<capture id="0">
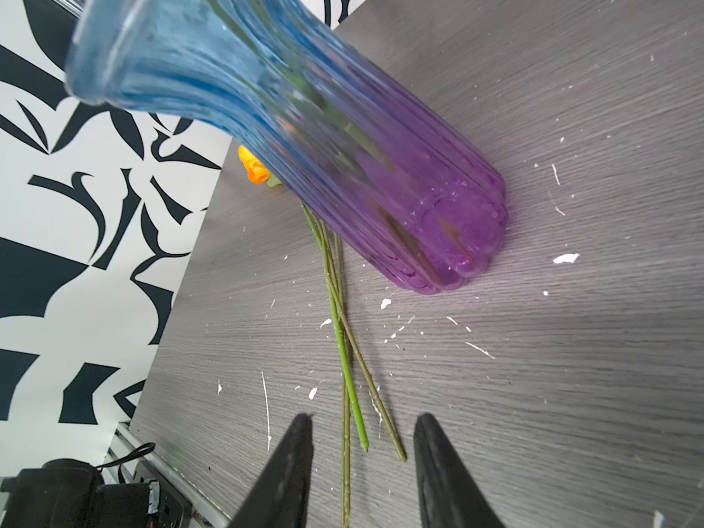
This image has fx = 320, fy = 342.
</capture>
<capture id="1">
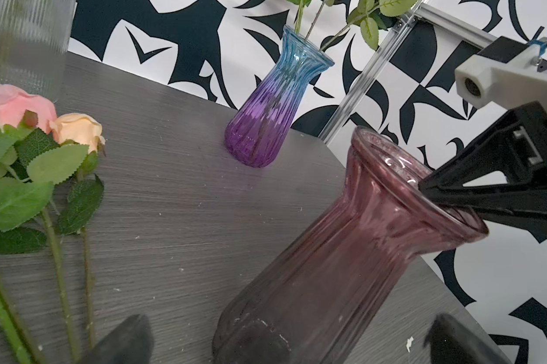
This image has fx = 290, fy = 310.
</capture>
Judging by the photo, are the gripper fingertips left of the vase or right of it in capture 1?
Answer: Left.
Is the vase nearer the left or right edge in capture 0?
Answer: Left.
